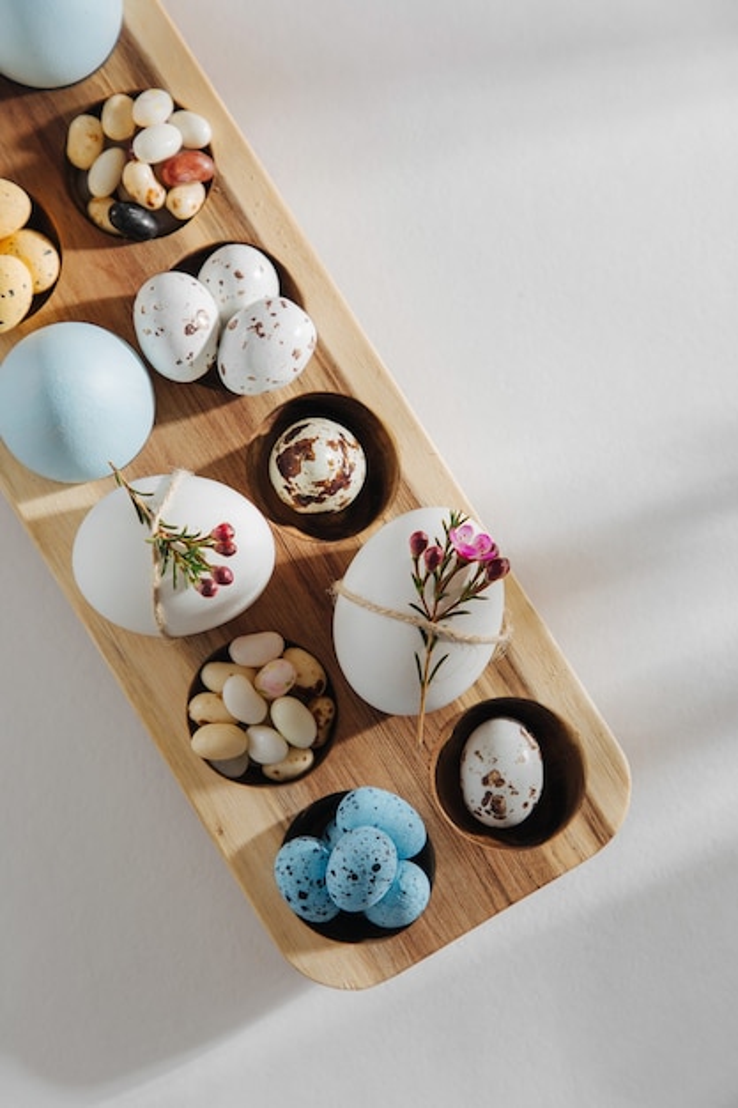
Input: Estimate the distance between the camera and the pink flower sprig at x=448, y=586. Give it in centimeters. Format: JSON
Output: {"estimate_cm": 41.2}
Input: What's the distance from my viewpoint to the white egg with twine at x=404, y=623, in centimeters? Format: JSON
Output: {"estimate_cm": 41.5}
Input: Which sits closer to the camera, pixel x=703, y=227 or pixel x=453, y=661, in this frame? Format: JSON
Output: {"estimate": "pixel x=453, y=661"}
